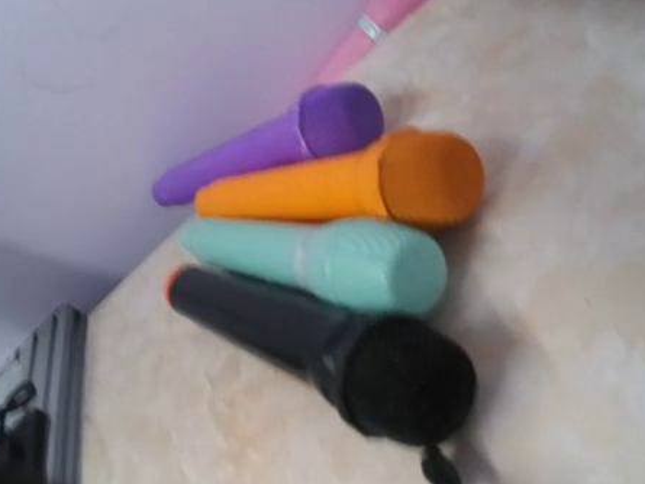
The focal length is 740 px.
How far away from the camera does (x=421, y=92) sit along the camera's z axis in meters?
0.438

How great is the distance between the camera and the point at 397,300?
0.300 meters

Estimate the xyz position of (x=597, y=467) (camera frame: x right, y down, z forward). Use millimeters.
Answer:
(92, 74, 230)

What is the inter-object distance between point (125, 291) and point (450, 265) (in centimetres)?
30.9

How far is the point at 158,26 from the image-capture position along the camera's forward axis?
522mm

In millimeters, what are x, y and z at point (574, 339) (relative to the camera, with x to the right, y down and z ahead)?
(94, 36, 266)

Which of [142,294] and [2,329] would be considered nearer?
[142,294]

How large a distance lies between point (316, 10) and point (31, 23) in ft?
0.681

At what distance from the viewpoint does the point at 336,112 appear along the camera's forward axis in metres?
0.409

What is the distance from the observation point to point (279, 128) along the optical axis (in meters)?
0.436

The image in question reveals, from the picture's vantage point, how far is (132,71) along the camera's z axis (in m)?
0.536

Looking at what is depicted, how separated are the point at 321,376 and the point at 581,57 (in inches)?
8.21

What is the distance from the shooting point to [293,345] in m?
0.313

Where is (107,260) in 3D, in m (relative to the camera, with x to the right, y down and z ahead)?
(-0.184, 0.015, 0.619)

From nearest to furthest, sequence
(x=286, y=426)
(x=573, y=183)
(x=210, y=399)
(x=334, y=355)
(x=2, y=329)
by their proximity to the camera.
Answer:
(x=334, y=355) → (x=573, y=183) → (x=286, y=426) → (x=210, y=399) → (x=2, y=329)

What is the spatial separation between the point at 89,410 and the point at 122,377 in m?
0.036

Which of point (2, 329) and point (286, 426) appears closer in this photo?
point (286, 426)

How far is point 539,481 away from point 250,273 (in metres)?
0.213

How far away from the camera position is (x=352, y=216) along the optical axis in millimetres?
360

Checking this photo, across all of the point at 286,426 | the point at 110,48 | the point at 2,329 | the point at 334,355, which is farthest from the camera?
the point at 2,329

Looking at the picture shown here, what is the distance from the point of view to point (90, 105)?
543 millimetres

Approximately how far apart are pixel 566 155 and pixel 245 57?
0.296m

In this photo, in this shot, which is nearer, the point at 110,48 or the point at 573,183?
the point at 573,183
